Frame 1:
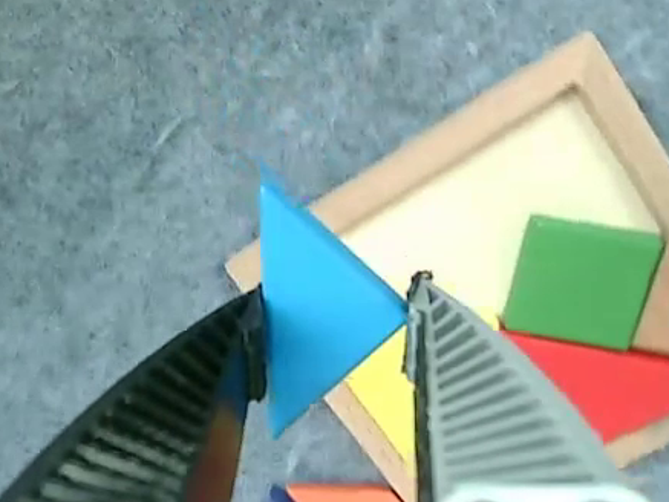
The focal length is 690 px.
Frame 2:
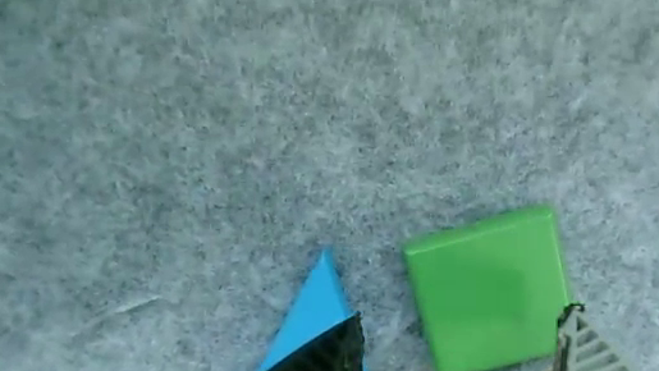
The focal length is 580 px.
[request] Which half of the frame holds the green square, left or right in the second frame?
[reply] right
